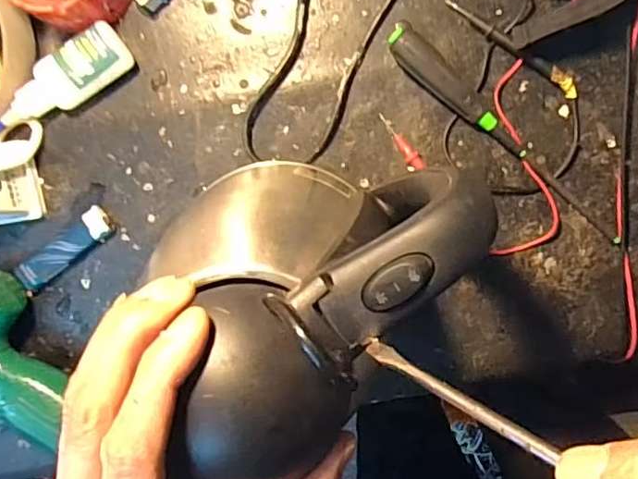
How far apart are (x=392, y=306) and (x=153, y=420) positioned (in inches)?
3.77

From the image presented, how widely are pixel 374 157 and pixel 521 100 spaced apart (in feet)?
0.390

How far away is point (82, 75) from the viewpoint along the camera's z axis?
0.401m

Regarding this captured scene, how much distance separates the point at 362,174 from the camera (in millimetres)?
421

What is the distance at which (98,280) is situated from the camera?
44.9cm

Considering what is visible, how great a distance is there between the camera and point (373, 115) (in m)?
0.414

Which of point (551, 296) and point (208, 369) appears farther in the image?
point (551, 296)

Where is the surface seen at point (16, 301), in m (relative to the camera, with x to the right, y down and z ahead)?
(-0.223, 0.045, 0.431)

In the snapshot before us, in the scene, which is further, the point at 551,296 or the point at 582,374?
the point at 582,374

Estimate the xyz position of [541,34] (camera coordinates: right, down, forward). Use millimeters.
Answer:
(155, -142, 365)

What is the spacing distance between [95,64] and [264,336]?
0.915ft

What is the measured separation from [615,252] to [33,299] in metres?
0.456

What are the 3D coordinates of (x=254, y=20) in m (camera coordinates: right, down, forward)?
(-0.047, -0.164, 0.408)

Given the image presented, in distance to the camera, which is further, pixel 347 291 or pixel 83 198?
pixel 83 198

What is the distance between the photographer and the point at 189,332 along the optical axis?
0.202m

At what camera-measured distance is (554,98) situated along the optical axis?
0.402 m

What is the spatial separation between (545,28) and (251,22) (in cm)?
21.2

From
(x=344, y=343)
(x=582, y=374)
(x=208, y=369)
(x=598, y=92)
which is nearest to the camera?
(x=208, y=369)

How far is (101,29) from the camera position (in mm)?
396

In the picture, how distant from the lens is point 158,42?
1.364 ft

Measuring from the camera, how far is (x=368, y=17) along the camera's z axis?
0.401m

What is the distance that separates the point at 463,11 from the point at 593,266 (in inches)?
8.73

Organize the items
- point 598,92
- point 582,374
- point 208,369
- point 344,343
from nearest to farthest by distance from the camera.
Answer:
point 208,369
point 344,343
point 598,92
point 582,374
